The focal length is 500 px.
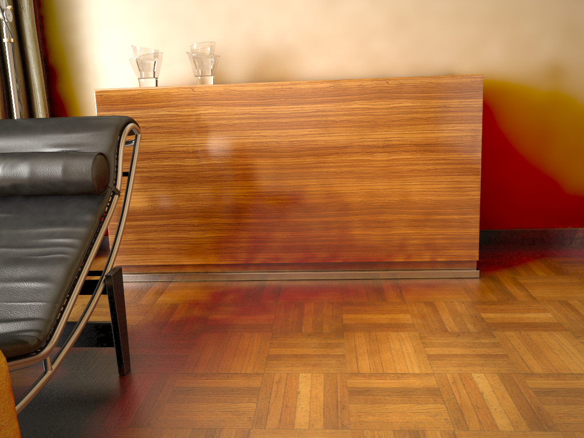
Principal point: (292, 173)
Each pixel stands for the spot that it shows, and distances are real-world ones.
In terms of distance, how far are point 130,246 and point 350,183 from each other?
1.05 meters

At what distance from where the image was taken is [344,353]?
1.67m

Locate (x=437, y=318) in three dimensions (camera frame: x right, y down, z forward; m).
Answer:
(0.55, 0.54, 1.89)

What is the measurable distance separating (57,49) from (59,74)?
13 cm

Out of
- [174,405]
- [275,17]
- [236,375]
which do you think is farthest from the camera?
[275,17]

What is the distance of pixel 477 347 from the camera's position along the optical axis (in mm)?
1673

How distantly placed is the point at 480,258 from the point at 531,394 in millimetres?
1150

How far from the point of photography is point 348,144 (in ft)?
7.16

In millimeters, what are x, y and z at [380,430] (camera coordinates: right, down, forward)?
(225, 657, 1289)

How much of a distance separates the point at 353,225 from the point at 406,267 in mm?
319

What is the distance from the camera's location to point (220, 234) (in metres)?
2.29

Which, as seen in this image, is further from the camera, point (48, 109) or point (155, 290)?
point (48, 109)

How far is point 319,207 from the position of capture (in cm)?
224

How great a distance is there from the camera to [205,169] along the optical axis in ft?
7.35

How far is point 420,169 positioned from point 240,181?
785 millimetres

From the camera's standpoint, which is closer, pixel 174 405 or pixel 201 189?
pixel 174 405

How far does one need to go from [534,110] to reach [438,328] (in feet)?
4.37

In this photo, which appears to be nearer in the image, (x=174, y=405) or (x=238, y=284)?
(x=174, y=405)

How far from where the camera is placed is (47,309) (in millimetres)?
1258

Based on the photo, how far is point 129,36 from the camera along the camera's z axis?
2599mm

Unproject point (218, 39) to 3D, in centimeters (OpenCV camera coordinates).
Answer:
(-38, -68, 257)

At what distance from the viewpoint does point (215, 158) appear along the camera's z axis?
2.23m

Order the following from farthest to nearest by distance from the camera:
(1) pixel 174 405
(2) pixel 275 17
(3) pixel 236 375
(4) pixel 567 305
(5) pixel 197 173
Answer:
(2) pixel 275 17 > (5) pixel 197 173 > (4) pixel 567 305 > (3) pixel 236 375 > (1) pixel 174 405
